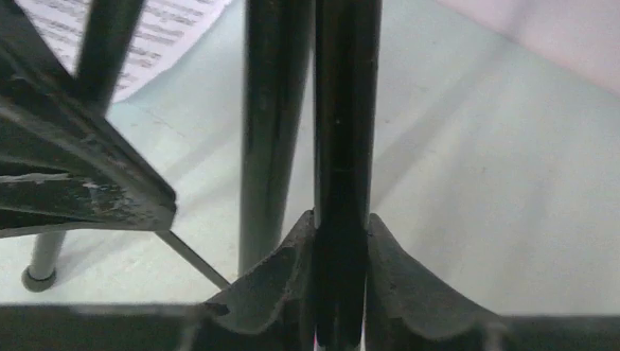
1. i need the depth for pixel <547, 97>
Options: 50.3 cm | 82.9 cm
50.3 cm
2. Estimate the true distance between pixel <544, 232> and pixel <178, 105>.
Options: 34.6 cm | 67.3 cm | 17.8 cm
34.6 cm
3. Tell me: pixel <511, 4> or pixel <284, 252>, which is nearer the camera?
Options: pixel <511, 4> | pixel <284, 252>
pixel <284, 252>
